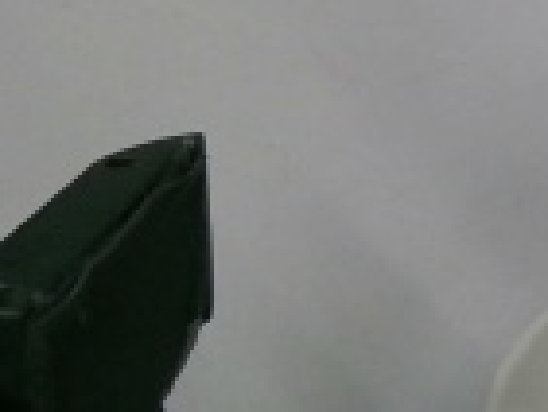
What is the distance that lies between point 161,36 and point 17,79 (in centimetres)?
3.3

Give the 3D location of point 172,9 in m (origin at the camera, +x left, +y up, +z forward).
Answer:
(0.023, 0.047, 0.206)

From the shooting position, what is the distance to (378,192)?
16.0 cm

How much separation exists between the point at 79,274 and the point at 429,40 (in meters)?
0.127

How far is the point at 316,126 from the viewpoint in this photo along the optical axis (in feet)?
0.567

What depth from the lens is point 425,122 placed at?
0.167 metres

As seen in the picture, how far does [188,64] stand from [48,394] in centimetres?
13.5

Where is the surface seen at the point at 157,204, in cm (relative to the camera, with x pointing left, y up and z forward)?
(1.0, 0.0, 8.1)

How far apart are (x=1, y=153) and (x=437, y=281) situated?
0.097m

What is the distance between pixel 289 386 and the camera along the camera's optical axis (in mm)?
142

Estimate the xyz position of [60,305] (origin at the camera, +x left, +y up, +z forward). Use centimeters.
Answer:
(1.5, -0.7, 6.6)

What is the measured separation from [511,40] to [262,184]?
61 mm

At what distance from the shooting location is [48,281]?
0.220 feet

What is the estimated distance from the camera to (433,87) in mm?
171

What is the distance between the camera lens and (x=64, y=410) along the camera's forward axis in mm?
68

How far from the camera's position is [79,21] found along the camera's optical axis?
21.1 cm

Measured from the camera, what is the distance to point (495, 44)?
0.571 feet
